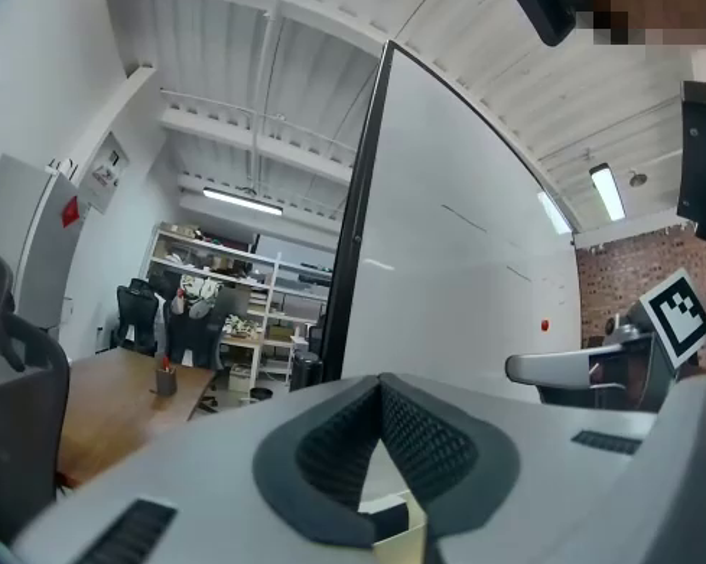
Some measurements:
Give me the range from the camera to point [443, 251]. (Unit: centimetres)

Somewhere near 31.9 centimetres.

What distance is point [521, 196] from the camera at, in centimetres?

Close to 52.8 centimetres.

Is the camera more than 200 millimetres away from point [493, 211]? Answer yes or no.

yes

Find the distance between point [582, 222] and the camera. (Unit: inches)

Its depth is about 103.7 inches.

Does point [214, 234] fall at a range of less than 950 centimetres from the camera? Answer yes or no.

yes

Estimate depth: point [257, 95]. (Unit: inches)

Roughly 62.9 inches from the viewpoint.

